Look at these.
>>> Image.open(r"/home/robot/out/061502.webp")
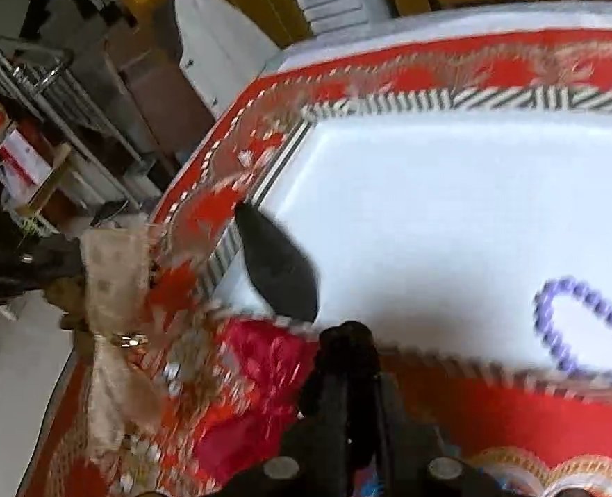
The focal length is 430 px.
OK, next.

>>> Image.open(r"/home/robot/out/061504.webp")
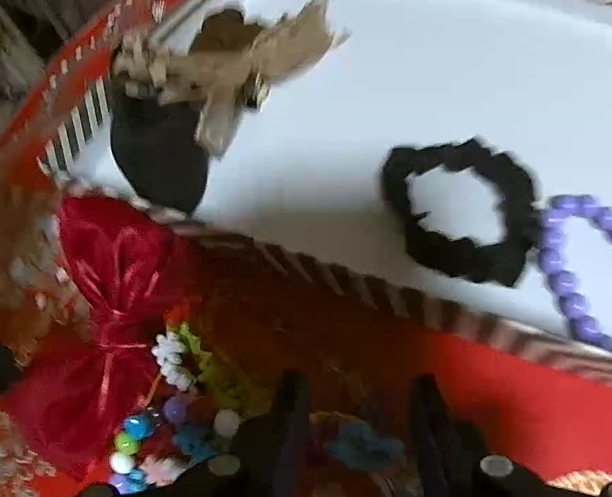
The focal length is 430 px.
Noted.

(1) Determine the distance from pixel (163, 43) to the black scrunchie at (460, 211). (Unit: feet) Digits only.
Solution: 0.7
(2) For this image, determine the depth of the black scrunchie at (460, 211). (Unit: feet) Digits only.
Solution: 0.5
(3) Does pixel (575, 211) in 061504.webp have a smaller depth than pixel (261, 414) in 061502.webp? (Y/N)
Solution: Y
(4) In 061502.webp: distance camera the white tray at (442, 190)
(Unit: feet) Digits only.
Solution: 1.0
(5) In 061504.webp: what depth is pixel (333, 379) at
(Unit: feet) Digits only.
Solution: 0.5
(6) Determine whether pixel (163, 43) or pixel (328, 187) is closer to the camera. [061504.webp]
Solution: pixel (328, 187)
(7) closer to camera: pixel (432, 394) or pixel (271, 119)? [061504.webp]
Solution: pixel (432, 394)
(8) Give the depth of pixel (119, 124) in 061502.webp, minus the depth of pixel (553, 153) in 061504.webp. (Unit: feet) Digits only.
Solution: 6.6
